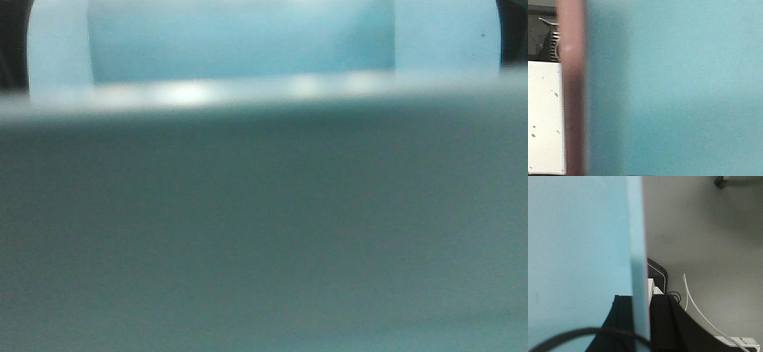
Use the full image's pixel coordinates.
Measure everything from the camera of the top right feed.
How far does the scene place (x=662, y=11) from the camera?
0.15 metres

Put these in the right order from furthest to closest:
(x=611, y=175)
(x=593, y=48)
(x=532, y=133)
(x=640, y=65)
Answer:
(x=532, y=133) → (x=640, y=65) → (x=611, y=175) → (x=593, y=48)

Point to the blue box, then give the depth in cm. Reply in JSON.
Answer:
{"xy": [735, 96], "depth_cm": 16.5}

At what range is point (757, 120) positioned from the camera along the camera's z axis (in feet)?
0.55

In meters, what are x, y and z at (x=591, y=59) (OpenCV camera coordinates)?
(-0.009, -0.005, 0.076)

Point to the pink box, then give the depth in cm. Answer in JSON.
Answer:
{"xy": [570, 96], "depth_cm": 8.4}

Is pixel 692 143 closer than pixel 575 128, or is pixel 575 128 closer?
pixel 575 128

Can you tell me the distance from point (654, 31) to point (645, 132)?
0.04 metres

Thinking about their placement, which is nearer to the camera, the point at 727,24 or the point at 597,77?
the point at 597,77

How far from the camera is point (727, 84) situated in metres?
0.16

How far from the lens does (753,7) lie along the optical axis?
0.529 ft

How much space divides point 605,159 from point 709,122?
6.4 cm

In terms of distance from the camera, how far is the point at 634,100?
6.19 inches

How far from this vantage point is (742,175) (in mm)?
171

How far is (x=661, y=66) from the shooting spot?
0.16m

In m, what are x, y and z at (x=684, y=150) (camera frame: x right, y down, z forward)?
(0.014, 0.022, 0.164)

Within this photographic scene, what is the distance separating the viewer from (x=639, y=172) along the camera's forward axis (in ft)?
0.54

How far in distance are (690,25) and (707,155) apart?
0.05m
